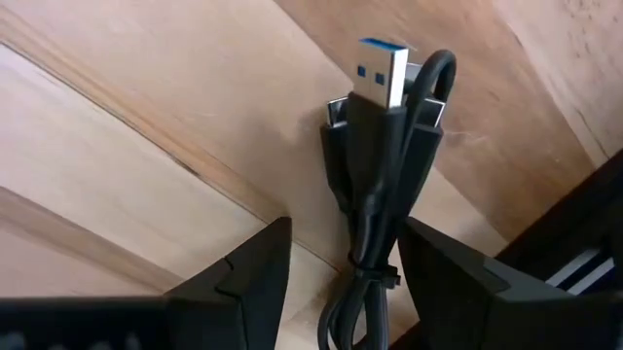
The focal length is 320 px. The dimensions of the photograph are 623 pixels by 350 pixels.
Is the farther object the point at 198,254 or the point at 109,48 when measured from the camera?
the point at 198,254

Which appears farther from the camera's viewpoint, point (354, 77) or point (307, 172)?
point (307, 172)

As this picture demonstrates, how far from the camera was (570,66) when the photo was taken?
0.318 ft

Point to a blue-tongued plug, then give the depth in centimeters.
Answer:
(384, 70), 6.9 centimeters

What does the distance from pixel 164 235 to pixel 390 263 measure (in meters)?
0.08

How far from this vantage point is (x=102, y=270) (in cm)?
10.8

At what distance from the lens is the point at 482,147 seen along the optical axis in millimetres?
105

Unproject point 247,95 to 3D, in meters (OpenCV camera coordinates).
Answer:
(-0.020, -0.023, 0.090)

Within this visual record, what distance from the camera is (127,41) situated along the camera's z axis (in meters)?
0.08

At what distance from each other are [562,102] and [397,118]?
68 millimetres

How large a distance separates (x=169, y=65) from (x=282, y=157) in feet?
0.13

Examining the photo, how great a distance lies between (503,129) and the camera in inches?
4.08

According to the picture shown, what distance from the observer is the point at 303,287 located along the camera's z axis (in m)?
0.12

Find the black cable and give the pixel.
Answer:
[380,185]

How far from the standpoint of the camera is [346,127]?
0.285ft

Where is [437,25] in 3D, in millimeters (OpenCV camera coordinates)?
(34, -42, 88)

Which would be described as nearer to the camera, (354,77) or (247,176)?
(354,77)

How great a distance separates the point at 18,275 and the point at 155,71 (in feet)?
0.28

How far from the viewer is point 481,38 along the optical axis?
91 millimetres
